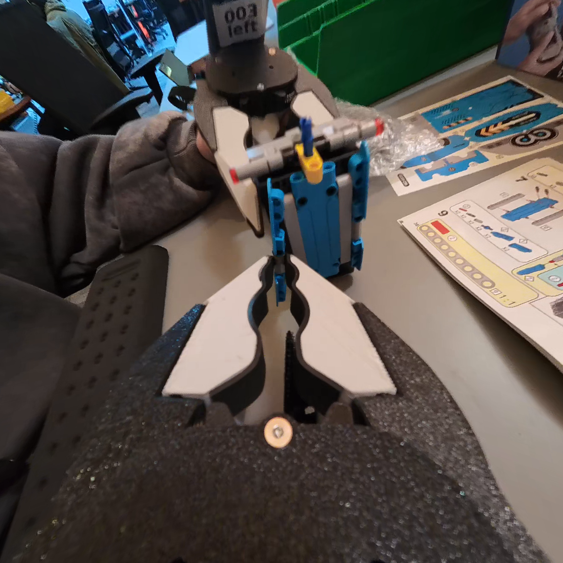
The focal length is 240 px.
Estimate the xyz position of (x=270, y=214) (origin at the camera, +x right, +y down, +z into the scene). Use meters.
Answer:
(-0.006, -0.035, 0.121)

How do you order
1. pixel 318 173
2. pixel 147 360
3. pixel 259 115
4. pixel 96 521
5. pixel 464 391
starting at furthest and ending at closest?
1. pixel 259 115
2. pixel 464 391
3. pixel 318 173
4. pixel 147 360
5. pixel 96 521

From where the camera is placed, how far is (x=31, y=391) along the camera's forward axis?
235 mm

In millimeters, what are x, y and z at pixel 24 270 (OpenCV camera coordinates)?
(-300, -13, 276)

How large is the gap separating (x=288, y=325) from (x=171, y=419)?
0.143 meters

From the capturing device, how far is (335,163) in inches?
4.81

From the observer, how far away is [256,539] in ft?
0.125

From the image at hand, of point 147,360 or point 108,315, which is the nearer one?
point 147,360

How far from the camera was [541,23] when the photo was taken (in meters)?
0.231

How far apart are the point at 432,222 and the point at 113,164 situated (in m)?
0.343

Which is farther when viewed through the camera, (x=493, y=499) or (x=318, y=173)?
(x=318, y=173)

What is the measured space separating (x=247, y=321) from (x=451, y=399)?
64mm

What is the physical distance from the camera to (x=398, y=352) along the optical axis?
0.074m

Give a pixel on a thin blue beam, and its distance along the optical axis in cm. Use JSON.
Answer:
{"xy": [279, 243], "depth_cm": 13.1}

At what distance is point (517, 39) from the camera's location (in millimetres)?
255

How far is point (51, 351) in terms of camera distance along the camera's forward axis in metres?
0.257

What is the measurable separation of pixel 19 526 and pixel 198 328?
0.730 ft

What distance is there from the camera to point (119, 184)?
0.278 m
